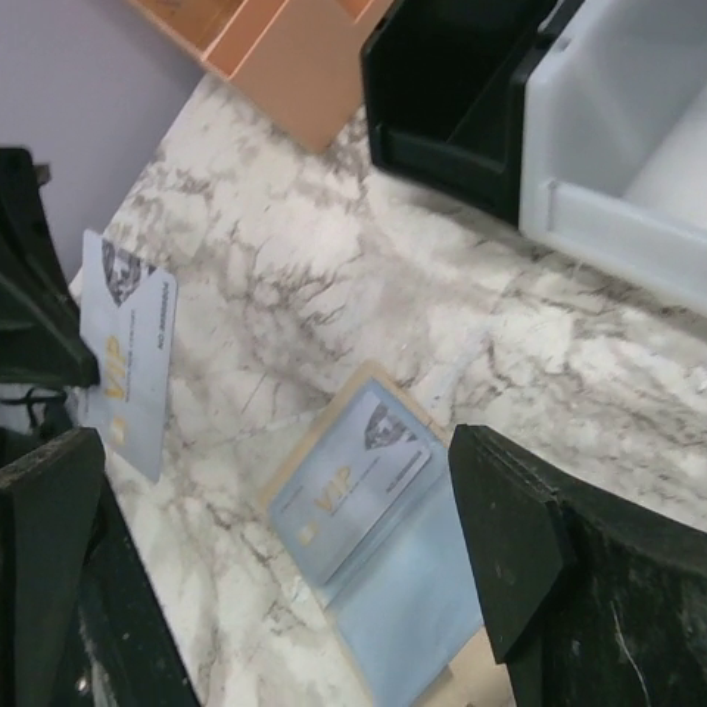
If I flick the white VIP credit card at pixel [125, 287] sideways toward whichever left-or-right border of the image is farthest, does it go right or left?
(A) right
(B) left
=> A
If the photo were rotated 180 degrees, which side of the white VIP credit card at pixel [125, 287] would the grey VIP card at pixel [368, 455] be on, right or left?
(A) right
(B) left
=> B
